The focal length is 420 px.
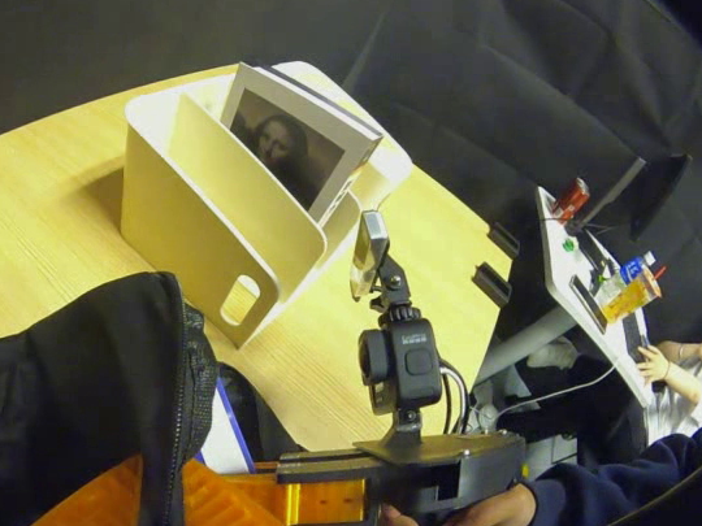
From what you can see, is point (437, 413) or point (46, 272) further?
point (437, 413)

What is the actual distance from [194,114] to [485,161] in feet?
3.683

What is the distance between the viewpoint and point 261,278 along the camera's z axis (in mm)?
358

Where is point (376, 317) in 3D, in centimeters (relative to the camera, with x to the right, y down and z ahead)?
(3.9, 8.6, 60.2)

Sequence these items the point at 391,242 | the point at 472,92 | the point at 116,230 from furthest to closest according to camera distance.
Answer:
1. the point at 472,92
2. the point at 391,242
3. the point at 116,230

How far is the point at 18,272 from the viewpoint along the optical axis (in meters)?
0.363

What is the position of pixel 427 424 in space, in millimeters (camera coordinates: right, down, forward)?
(125, 240, 543)

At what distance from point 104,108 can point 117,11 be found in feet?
0.736

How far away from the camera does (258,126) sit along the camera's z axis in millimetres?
450

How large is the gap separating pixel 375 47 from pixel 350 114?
0.937m

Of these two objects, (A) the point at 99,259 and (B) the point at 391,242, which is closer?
(A) the point at 99,259

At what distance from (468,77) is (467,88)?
0.169 feet

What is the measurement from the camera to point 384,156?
0.550 meters

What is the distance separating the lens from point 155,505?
3.21 inches

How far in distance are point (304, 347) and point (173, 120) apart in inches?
13.55

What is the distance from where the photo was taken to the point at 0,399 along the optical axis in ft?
0.777

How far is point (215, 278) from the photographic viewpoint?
1.310 feet

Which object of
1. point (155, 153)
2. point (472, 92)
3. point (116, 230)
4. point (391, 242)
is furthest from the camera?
point (472, 92)

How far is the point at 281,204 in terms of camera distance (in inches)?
16.23

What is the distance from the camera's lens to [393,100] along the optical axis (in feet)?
3.894

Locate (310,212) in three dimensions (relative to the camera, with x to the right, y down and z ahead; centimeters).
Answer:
(-4.7, -6.8, 50.0)

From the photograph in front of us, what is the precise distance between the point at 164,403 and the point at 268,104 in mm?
398
